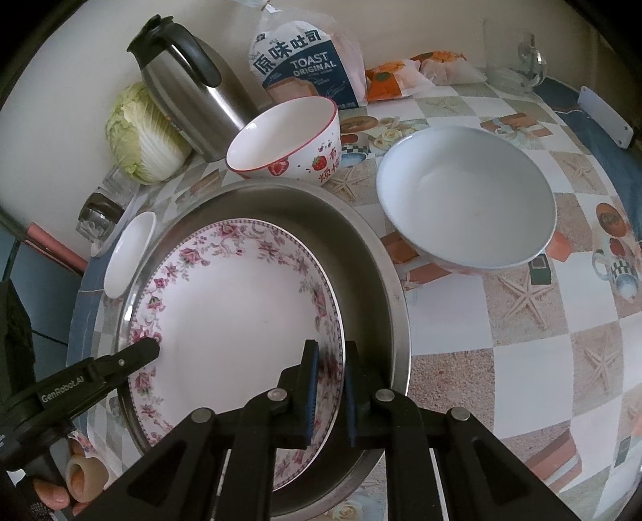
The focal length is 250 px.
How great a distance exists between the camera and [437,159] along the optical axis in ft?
0.488

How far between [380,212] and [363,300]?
100 mm

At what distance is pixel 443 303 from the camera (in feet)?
0.489

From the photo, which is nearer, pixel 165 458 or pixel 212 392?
pixel 165 458

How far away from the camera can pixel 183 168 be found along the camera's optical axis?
0.385 m

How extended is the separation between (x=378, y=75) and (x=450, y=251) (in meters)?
0.271

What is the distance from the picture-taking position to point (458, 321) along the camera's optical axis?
0.464 feet

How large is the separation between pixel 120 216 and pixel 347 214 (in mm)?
565

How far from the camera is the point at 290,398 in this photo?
0.253 feet

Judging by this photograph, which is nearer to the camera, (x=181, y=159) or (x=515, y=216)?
(x=515, y=216)

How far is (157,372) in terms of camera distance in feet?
0.516

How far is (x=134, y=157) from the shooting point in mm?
290

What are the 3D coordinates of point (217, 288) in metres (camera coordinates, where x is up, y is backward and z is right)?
(-0.004, -0.173, -0.081)

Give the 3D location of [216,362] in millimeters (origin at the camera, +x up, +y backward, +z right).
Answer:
(-57, -155, -76)

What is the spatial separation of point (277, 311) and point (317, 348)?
49 mm

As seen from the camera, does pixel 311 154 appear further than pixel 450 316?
Yes

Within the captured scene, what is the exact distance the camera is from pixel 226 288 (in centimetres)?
17.1

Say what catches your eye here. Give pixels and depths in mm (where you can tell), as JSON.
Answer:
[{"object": "small white dish", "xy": [131, 253], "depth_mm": 255}, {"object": "large white bowl", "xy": [466, 200], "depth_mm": 143}, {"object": "steel kettle", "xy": [189, 88]}, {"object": "toast bag", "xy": [305, 68]}, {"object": "cabbage", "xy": [141, 132], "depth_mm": 263}, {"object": "basin", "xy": [373, 249], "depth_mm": 120}]
